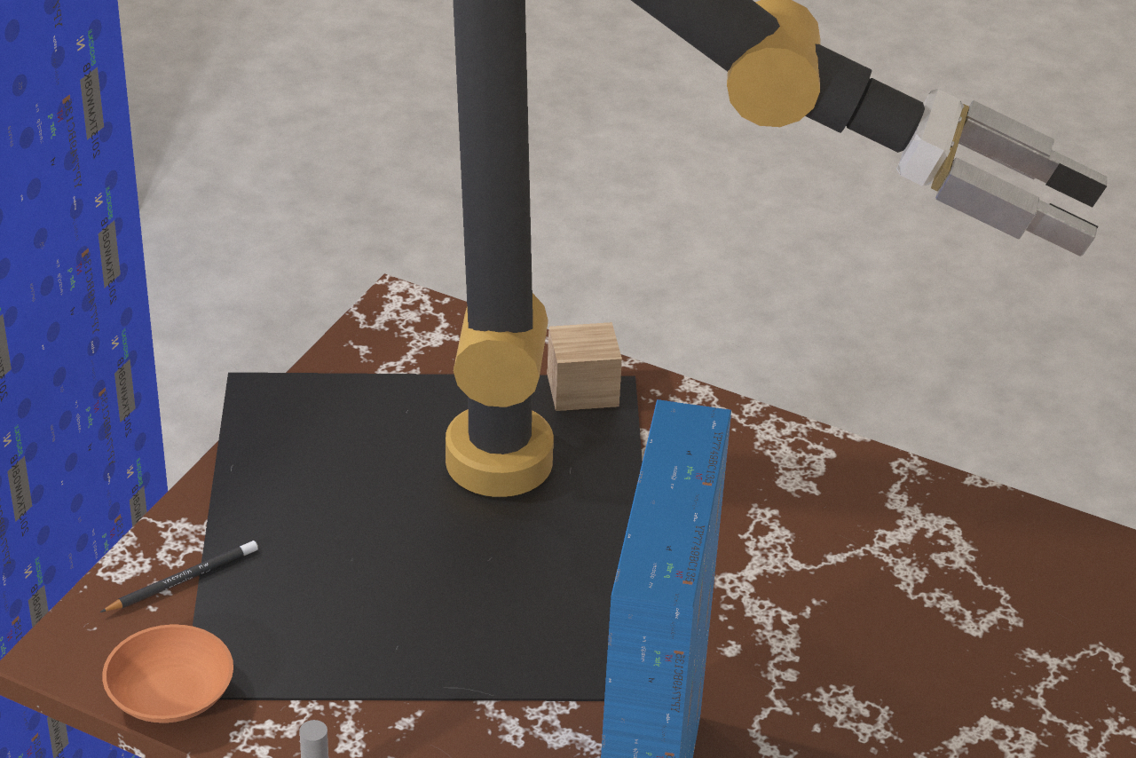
- gripper aperture needed for the bowl?
- 0.10 meters
- Which is the far one, the box at 666,587 or the block at 584,366?
- the block
- Tell me how far into the scene the bowl sits, measured from the camera.
- 1.77 meters
